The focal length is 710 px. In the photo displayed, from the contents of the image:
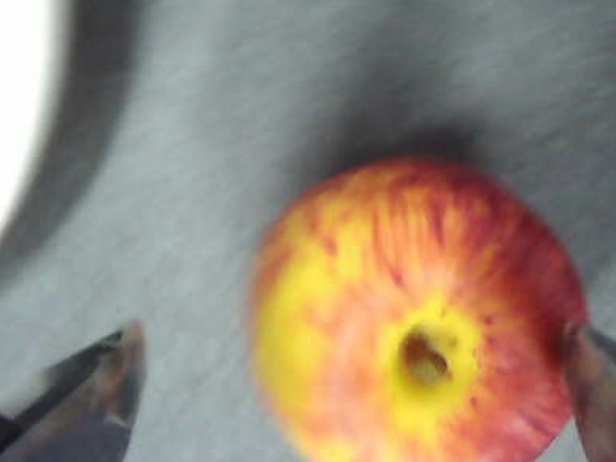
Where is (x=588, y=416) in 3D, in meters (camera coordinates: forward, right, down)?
(0.121, 0.048, 0.032)

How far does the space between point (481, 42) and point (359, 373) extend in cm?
10.2

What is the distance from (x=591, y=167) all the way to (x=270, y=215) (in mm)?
89

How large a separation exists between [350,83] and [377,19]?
18 millimetres

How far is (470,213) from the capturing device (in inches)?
5.27

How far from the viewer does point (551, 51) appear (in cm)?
18.7

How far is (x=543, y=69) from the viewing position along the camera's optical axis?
0.188 m

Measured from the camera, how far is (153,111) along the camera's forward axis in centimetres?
19.6

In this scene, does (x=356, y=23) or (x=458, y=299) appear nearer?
(x=458, y=299)

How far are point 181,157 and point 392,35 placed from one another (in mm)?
66

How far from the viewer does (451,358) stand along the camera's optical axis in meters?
0.134

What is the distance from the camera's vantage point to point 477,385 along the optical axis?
0.436ft

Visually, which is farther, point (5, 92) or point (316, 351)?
point (5, 92)

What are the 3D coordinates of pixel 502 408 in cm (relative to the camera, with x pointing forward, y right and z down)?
(13.2, 3.6, 3.3)

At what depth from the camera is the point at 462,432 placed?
0.133 metres

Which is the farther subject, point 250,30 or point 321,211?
point 250,30

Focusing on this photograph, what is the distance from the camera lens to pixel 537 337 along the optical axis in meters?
0.132

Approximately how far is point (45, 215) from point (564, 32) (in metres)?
0.149

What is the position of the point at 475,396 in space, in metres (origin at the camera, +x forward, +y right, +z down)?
(0.133, 0.031, 0.031)

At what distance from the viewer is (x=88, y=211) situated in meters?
0.201

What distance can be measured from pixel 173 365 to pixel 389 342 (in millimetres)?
91
